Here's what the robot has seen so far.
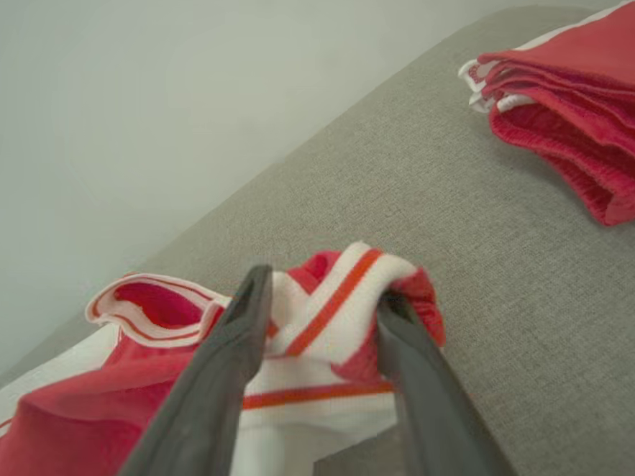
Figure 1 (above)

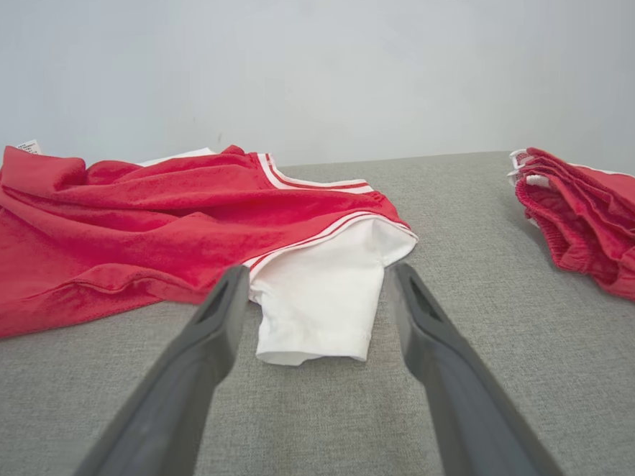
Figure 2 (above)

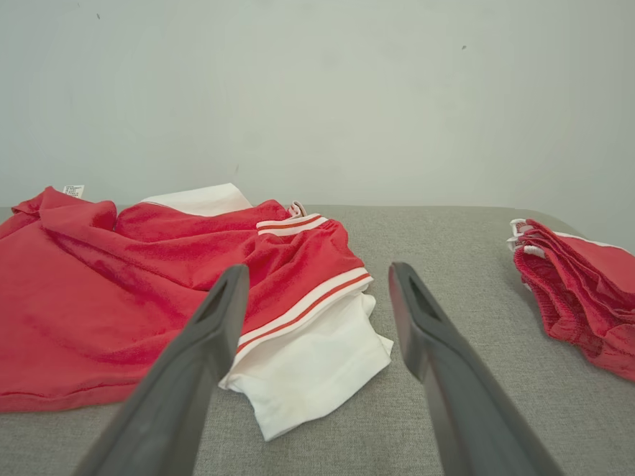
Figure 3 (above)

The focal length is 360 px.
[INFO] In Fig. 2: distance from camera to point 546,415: 16.1 cm.
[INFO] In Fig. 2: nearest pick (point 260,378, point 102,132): Point 260,378.
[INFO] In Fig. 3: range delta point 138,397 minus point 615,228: -63.1 cm.
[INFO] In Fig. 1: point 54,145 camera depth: 48.9 cm.
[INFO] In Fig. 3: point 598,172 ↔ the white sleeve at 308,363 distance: 72.2 cm.
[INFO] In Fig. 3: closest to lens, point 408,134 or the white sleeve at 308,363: The white sleeve at 308,363.
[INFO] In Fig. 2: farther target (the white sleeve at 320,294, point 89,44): Point 89,44.
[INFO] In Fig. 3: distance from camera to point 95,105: 63.0 cm.
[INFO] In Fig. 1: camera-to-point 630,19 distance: 18.2 cm.
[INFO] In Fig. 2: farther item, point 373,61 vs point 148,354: Point 373,61.
